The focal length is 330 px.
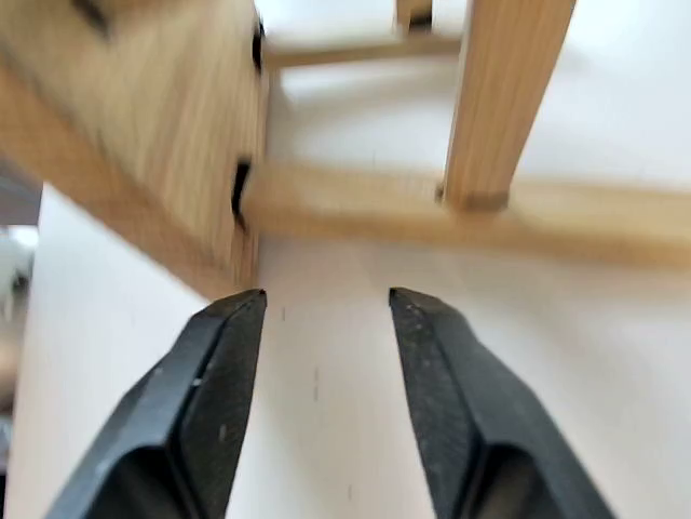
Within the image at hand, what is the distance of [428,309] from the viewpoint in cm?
7.5

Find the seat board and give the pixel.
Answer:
[163, 120]

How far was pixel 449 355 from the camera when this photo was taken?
0.205 ft

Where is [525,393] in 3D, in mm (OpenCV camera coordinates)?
(33, 20, 58)

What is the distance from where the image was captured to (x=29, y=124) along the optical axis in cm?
6.8

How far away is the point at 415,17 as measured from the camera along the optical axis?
194 mm

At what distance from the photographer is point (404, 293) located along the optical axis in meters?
0.089

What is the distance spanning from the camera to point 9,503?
12.5cm

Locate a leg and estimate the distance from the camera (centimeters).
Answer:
(502, 97), 8.8 centimeters

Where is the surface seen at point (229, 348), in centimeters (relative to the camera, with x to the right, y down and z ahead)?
(-2.3, 1.5, 7.1)

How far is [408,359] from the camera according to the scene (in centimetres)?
8.3

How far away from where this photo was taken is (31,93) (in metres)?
0.064

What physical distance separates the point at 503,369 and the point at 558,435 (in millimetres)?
13
